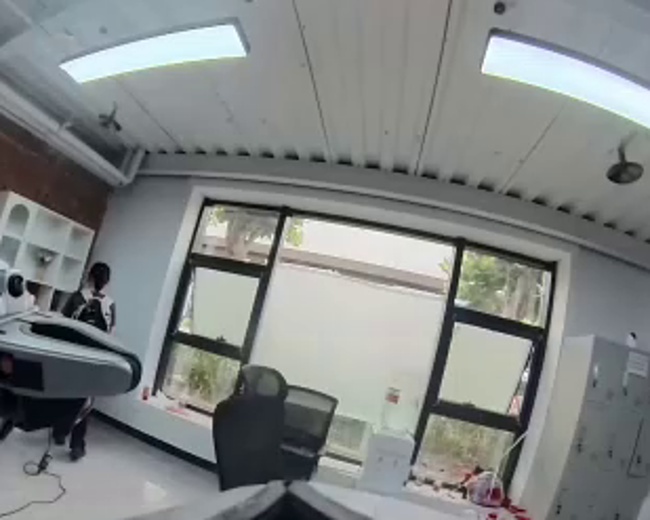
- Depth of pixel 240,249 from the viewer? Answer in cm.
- That's 328.4 centimeters.
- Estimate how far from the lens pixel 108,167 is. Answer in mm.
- Estimated at 2874 millimeters.
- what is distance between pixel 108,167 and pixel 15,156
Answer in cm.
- Around 92.0 centimeters.
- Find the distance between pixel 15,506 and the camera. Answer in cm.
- About 93.6 centimeters.
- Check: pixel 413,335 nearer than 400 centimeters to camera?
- yes
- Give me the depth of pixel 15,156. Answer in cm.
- I'd say 211.8 centimeters.
